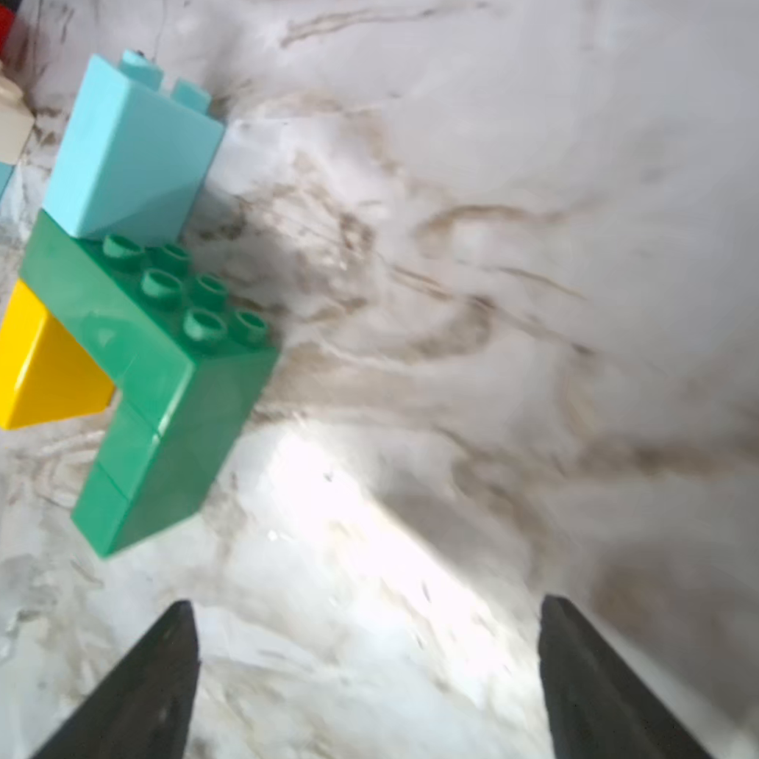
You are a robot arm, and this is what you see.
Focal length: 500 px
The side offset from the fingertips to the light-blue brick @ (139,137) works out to 6 cm to the left.
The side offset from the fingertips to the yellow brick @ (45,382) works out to 9 cm to the left.
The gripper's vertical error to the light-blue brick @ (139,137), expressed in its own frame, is 8 cm up.
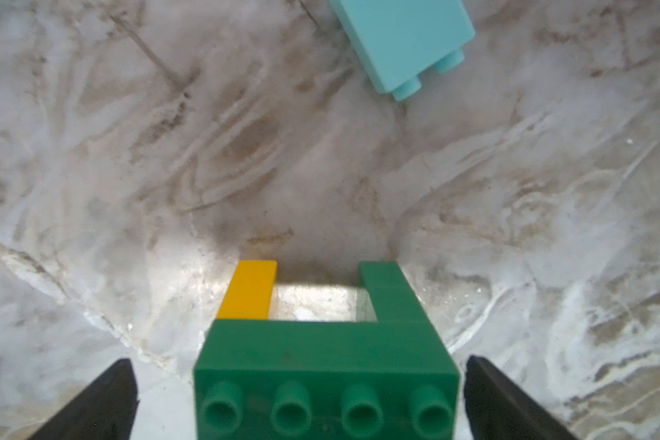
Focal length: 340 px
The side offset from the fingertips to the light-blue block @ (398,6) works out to 3 cm to the right.
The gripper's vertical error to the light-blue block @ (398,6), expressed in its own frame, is 9 cm up.
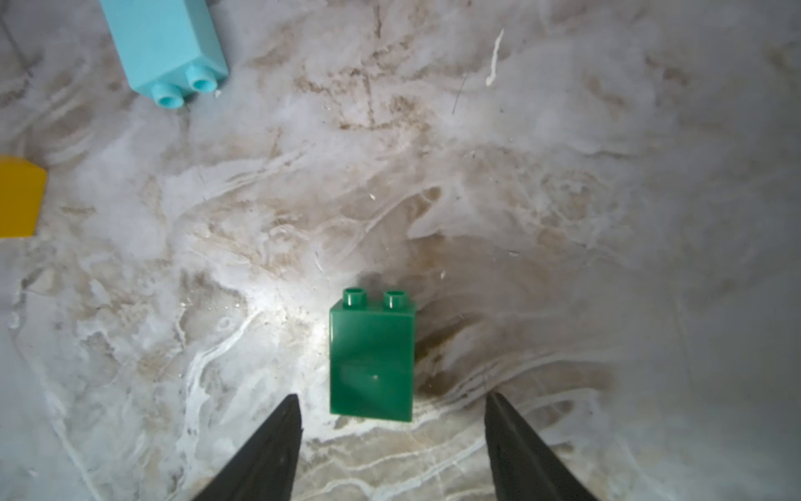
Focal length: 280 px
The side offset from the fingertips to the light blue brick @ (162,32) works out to 8 cm to the left.
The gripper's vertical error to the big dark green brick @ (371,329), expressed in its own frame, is 2 cm up.
